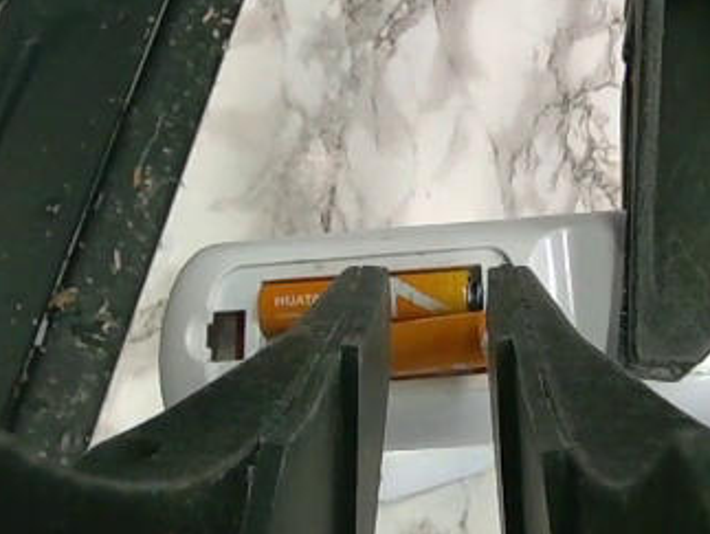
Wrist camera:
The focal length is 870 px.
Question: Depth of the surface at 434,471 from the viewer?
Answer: It's about 15.2 in away.

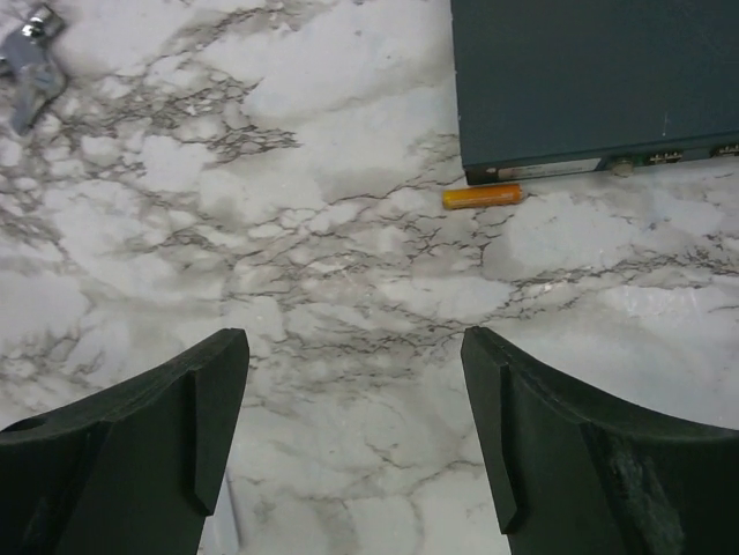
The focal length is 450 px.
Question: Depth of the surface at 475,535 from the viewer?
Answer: It's about 9.8 in away.

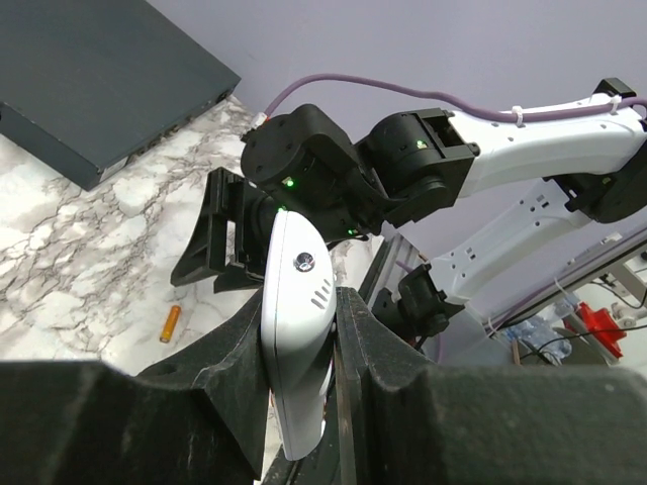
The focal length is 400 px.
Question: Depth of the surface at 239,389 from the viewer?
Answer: It's about 3.0 in away.

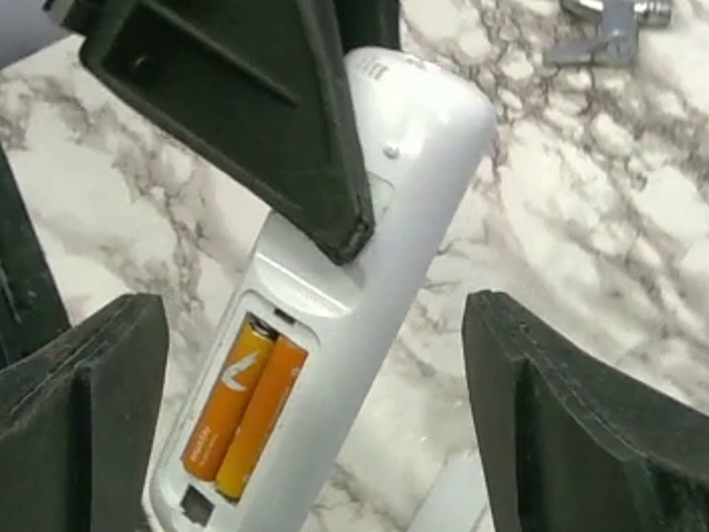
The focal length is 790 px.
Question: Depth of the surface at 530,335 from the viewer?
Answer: It's about 4.5 in away.

